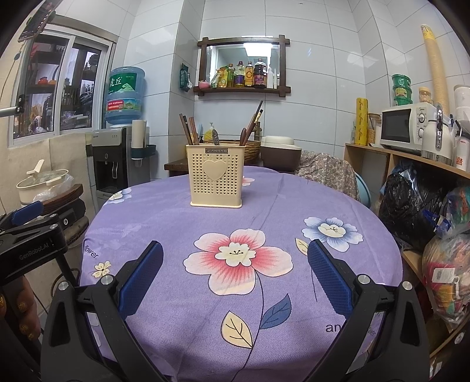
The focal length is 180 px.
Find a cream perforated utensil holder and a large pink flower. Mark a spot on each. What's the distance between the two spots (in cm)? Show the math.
Cream perforated utensil holder: at (216, 167), depth: about 42.3 cm
Large pink flower: at (231, 260), depth: about 26.3 cm
Offset in the image plane: about 16.4 cm
Depth offset = 42.3 - 26.3 = 16.0 cm
Distance = sqrt(offset in the image plane^2 + depth offset^2) = sqrt(16.4^2 + 16.0^2) = 22.9 cm
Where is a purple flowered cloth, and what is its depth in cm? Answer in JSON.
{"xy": [235, 305], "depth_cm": 18.0}
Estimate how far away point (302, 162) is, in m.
1.003
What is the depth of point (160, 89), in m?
1.006
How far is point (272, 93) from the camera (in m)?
1.260
